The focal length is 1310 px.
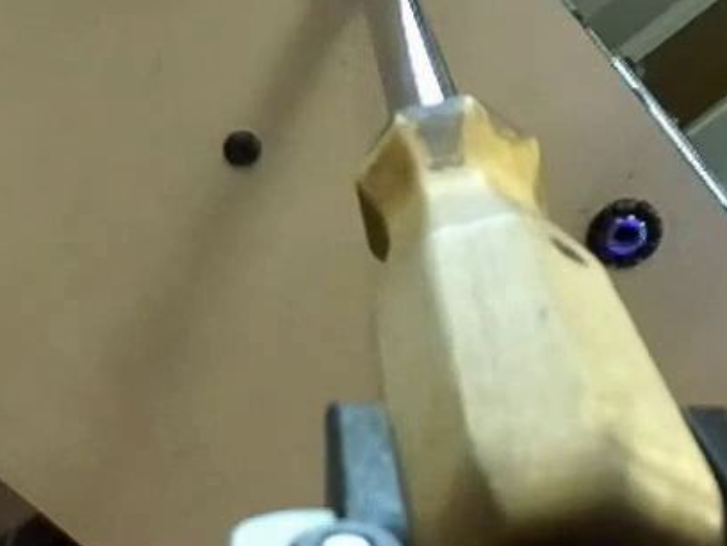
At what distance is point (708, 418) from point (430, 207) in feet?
0.19

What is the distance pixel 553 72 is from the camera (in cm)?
47.6

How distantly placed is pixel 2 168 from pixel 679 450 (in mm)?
380

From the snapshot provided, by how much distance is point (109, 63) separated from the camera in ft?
1.52

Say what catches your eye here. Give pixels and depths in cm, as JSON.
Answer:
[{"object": "rod", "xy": [485, 289], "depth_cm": 17.0}]

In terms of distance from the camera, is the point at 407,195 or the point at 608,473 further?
the point at 407,195

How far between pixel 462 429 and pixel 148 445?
40.8 cm

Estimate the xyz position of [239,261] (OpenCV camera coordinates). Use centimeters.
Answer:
(-4.8, -0.4, 50.1)

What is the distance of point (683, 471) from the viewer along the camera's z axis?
0.14 m

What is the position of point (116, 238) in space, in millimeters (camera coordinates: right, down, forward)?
(-94, -13, 494)

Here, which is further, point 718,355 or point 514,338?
point 718,355

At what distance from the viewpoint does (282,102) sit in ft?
1.56

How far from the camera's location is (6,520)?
5.107ft

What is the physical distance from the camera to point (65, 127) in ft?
1.55

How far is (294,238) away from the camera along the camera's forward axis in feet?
1.63

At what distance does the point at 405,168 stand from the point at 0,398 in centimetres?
34.4

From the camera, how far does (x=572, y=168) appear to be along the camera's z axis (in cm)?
49.3

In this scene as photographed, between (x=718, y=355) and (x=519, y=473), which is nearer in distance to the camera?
(x=519, y=473)
